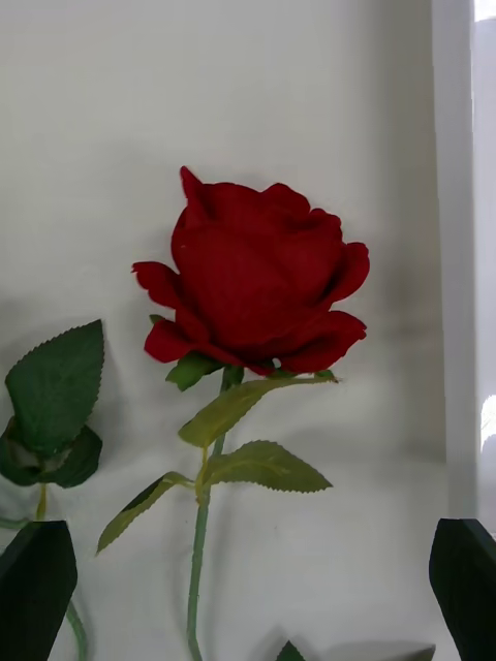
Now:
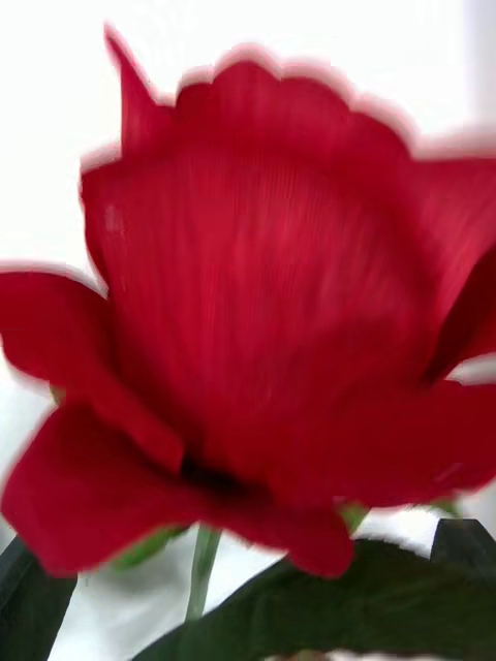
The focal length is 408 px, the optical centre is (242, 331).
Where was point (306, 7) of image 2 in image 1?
[284, 111]
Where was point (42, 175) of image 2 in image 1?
[143, 208]
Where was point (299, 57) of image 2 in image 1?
[280, 140]
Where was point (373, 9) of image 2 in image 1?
[324, 110]
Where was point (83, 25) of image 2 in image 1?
[164, 129]
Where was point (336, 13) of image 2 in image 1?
[302, 114]
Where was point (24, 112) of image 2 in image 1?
[135, 176]
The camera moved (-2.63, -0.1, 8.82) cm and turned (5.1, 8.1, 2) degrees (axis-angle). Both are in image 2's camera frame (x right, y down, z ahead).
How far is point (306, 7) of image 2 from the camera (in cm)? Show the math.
In image 1: (284, 111)
Lens distortion: too large to triangulate
Depth: about 10.0 cm
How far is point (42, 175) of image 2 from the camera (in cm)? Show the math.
In image 1: (143, 208)
Lens distortion: small
Corrected for the turn = (143, 208) rotated by (-5.1, -8.1, -2) degrees = (79, 247)
Disparity in y = 247 - 175 = 72 px
Pixels from centre = 247 - 331 = -84 px
Depth = (focal length * move down - pixels from centre * move ahead) / disparity = (408 * (-0.1) - (-84) * 8.82) / 72 = (-40.8 - (-740.88)) / 72 = 700.08 / 72 = 9.7 cm
